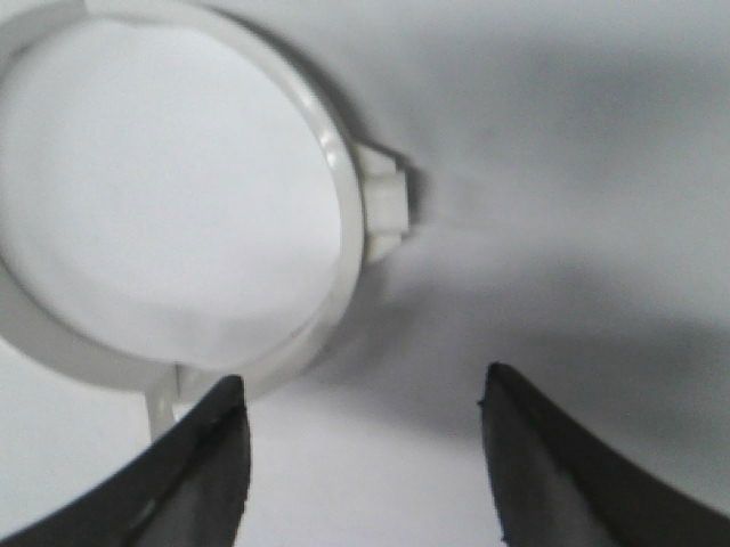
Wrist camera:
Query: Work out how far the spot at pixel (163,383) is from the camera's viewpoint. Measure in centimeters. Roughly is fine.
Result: 17 centimeters
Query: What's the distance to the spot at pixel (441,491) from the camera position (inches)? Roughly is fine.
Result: 7 inches
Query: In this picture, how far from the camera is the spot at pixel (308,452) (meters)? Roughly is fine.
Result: 0.18 meters
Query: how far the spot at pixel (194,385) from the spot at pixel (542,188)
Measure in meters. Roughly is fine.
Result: 0.12 meters
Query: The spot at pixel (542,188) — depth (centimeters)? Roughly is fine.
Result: 16 centimeters
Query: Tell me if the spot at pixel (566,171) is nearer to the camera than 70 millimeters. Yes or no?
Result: no
